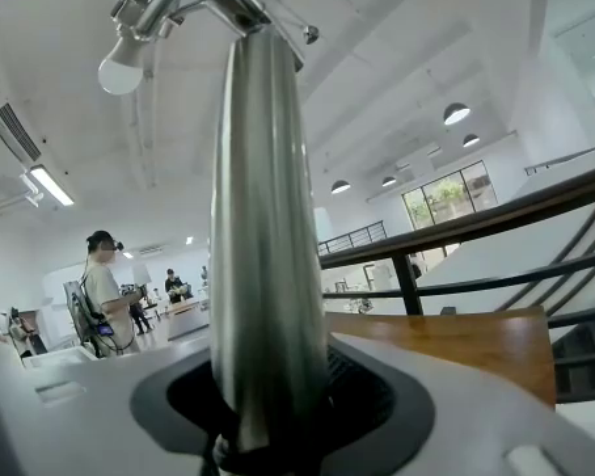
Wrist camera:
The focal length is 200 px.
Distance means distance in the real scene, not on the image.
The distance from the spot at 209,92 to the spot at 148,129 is 1.0 m.
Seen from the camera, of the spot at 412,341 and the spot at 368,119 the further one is the spot at 368,119.
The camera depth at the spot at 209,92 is 2.4 m.
